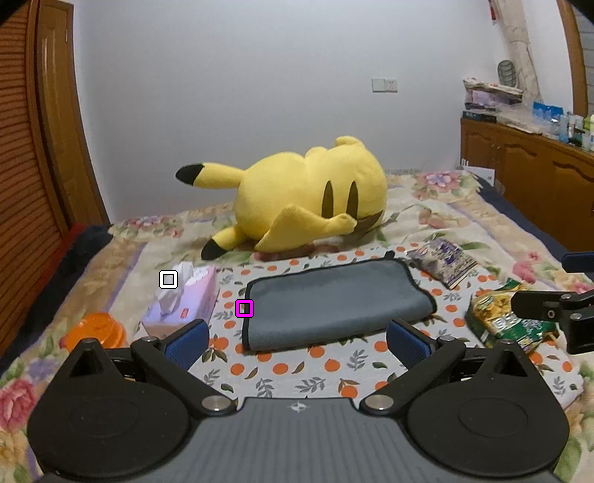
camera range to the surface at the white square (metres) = 0.381
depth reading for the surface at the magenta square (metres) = 0.486
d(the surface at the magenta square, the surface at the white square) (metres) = 0.155
